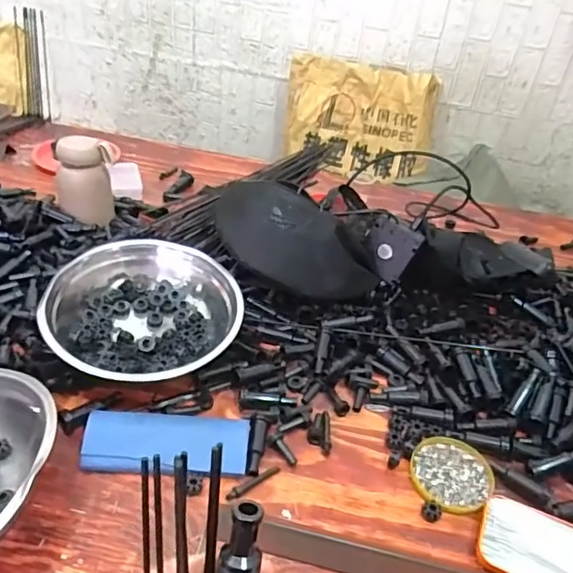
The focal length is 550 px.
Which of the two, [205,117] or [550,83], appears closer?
[550,83]

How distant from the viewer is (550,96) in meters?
1.761

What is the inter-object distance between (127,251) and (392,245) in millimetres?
359

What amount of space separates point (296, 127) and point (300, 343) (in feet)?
4.014

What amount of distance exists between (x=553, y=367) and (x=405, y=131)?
1.172 meters

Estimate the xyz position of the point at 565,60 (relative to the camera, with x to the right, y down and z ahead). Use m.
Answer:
(0.859, -0.695, 1.688)

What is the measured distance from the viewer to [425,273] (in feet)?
2.819

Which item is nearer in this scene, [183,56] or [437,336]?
[437,336]

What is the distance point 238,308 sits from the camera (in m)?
0.650

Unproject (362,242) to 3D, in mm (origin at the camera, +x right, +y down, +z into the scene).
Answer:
(109, -63, 784)

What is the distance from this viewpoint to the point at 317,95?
5.639 feet

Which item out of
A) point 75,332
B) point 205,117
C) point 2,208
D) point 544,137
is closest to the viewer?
point 75,332

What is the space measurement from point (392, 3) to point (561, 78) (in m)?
0.582

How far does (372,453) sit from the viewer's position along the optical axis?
591mm

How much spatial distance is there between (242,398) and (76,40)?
1827mm

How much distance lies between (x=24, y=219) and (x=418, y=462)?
651 millimetres

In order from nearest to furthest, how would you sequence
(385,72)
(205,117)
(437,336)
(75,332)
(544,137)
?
(75,332) → (437,336) → (385,72) → (544,137) → (205,117)

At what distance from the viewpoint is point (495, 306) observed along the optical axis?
0.811 m

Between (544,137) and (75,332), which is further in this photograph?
(544,137)

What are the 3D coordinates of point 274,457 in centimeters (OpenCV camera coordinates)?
(-1.3, 18.0, 57.7)

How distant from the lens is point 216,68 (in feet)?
6.354

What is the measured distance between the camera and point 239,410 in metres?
0.621

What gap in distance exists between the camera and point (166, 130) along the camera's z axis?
6.907 feet
